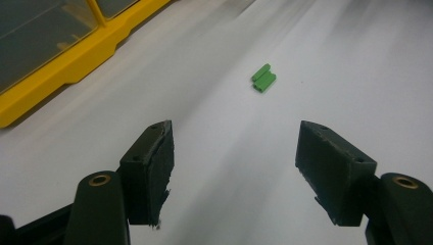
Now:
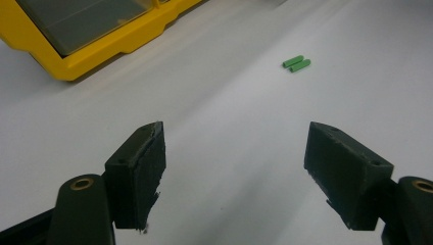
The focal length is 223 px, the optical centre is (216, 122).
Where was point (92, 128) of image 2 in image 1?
[39, 182]
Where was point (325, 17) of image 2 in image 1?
[289, 24]
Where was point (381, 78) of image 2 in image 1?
[348, 91]
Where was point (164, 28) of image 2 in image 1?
[116, 47]
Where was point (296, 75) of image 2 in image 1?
[265, 94]
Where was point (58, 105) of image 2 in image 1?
out of view
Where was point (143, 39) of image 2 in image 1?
[92, 64]
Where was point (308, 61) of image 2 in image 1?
[274, 76]
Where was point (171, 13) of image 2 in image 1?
[121, 31]
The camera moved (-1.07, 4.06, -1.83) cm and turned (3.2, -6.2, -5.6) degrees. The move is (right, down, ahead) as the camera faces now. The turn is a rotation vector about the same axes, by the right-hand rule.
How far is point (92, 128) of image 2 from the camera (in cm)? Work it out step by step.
Same point in image 1: (39, 182)
Lens distortion: small
Corrected for the turn = (39, 182) rotated by (-3.2, 6.2, 5.6) degrees = (68, 175)
Shift in y = 175 - 128 = 47 px
Pixels from centre = 175 - 122 = 53 px
Depth = (focal length * move down - pixels from centre * move ahead) / shift = (223 * 4.06 - 53 * (-1.83)) / 47 = (905.38 - (-96.99)) / 47 = 1002.37 / 47 = 21.3 cm
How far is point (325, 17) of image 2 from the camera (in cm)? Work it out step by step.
Same point in image 1: (289, 24)
Lens distortion: small
Corrected for the turn = (289, 24) rotated by (-3.2, 6.2, 5.6) degrees = (324, 43)
Shift in y = 43 - 17 = 26 px
Pixels from centre = 43 - 122 = -79 px
Depth = (focal length * move down - pixels from centre * move ahead) / shift = (223 * 4.06 - (-79) * (-1.83)) / 26 = (905.38 - 144.57) / 26 = 760.81 / 26 = 29.3 cm
